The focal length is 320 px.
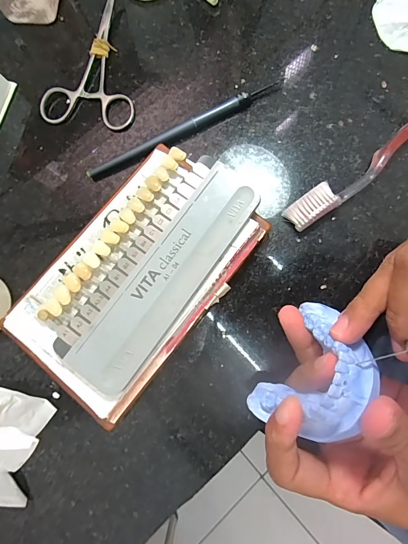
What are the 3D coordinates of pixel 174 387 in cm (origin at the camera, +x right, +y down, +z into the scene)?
(-1.7, 7.1, 21.3)

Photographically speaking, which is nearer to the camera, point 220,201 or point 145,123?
point 220,201

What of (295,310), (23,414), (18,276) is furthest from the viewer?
(18,276)

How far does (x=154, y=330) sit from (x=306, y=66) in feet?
0.724

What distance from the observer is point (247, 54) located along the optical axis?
9.27 inches

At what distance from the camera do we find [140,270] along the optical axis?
19.7 cm

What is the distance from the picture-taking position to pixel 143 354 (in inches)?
7.56

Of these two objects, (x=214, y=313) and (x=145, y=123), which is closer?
(x=214, y=313)

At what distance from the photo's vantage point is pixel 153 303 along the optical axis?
194 mm

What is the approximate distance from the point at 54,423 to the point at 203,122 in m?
0.221

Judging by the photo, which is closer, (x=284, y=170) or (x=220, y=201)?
(x=220, y=201)

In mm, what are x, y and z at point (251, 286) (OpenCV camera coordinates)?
(33, 8, 215)

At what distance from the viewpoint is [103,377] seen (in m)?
0.191

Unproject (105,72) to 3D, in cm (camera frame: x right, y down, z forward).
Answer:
(-7.5, -15.6, 24.4)

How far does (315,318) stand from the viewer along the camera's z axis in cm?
17.8

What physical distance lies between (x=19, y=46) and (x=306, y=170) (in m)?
0.249

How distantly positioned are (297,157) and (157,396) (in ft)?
0.613

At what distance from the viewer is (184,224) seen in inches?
7.76

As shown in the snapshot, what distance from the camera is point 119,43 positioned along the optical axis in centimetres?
24.7

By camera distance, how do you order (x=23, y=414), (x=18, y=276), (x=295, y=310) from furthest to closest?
(x=18, y=276), (x=23, y=414), (x=295, y=310)

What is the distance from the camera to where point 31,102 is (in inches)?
9.83

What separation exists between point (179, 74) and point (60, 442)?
0.265 m

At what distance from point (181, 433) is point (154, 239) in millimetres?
119
